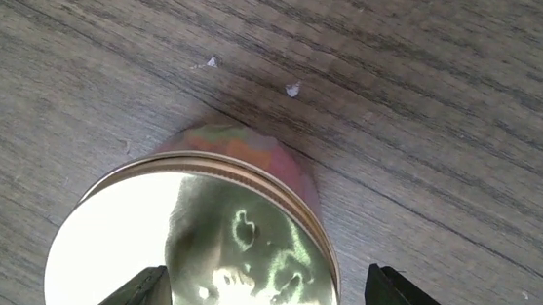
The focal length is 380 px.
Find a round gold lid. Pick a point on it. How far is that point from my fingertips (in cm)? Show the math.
Where the fingertips would meet: pixel (267, 289), depth ~ 9.5 cm
Round gold lid: pixel (255, 298), depth ~ 10.0 cm
Forward = object depth - fingertip depth = 10.0 - 9.5 = 0.5 cm
Right of the fingertips ~ -0.3 cm
Down from the fingertips ~ 0.4 cm
Distance = sqrt(forward**2 + right**2 + down**2) = sqrt(0.5**2 + (-0.3)**2 + 0.4**2) = 0.7 cm
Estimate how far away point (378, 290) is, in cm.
9.0
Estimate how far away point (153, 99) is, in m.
0.157
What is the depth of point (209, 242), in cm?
9.8
